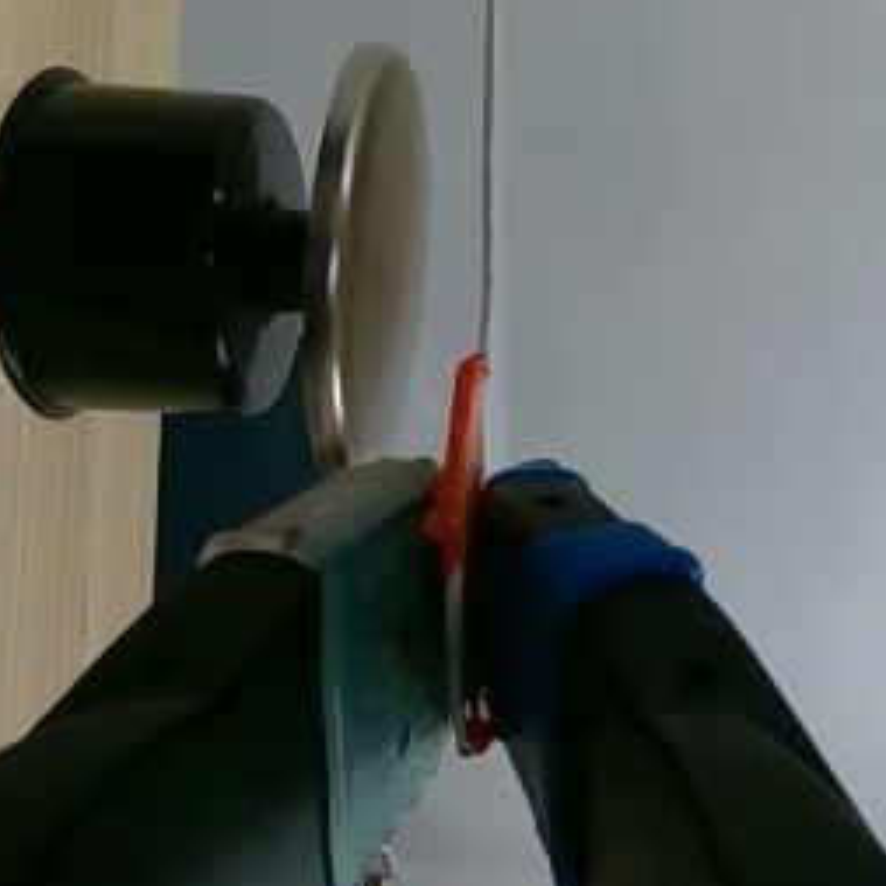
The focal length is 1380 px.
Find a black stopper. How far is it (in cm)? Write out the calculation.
Pixel: (138, 208)
Edge pixels: (143, 89), (143, 411)
Size in the image = 411 − 89 = 322 px
Physical size ≈ 3.6 cm
Depth = focal length × physical size / size in the image = 1380 × 3.6 / 322 = 15.4 cm
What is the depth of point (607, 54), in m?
1.076
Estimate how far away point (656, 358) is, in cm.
139.4
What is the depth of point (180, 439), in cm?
57.5
